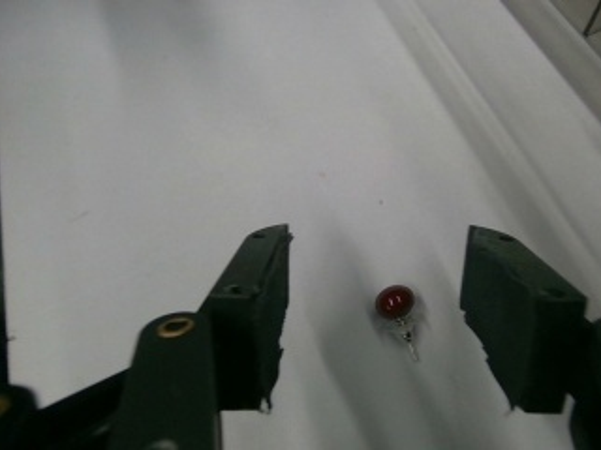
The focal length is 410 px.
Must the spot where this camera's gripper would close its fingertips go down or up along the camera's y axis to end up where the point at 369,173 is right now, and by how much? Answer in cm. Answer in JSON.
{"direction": "up", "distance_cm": 2.4}

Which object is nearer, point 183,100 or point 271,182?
point 271,182

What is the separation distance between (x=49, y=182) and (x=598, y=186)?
194mm

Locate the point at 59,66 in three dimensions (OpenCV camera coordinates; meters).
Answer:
(-0.106, -0.070, 0.189)

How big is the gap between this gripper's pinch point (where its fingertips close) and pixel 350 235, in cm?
1.9

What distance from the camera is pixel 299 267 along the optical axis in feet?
0.43

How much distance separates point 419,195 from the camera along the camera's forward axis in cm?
12.9

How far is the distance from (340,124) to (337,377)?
85 millimetres

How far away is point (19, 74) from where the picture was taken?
193mm

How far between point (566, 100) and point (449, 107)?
0.125 ft

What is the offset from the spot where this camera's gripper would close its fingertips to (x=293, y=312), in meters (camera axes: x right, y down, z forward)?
(-0.020, 0.020, 0.014)

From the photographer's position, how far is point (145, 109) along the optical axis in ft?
0.56

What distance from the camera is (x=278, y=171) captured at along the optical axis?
144 mm

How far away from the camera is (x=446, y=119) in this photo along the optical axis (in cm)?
13.7

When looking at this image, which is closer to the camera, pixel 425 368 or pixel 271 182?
pixel 425 368

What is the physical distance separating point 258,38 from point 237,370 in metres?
0.14

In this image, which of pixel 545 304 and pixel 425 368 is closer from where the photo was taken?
pixel 545 304

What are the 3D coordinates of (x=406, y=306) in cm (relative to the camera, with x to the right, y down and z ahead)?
(2.9, 2.2, 11.0)

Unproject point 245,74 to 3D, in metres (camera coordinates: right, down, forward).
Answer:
(-0.022, -0.060, 0.164)

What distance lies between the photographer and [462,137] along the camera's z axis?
13.3 centimetres

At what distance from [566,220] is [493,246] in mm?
54

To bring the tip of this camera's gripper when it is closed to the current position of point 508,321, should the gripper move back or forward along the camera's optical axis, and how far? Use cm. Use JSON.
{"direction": "back", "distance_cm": 3.9}

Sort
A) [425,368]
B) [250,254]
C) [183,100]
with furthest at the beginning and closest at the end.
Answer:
1. [183,100]
2. [425,368]
3. [250,254]

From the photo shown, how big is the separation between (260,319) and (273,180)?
0.08 meters

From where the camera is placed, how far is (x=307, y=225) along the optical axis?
0.14m

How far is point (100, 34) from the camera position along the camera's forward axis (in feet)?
0.63

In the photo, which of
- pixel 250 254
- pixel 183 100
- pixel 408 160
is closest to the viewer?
pixel 250 254
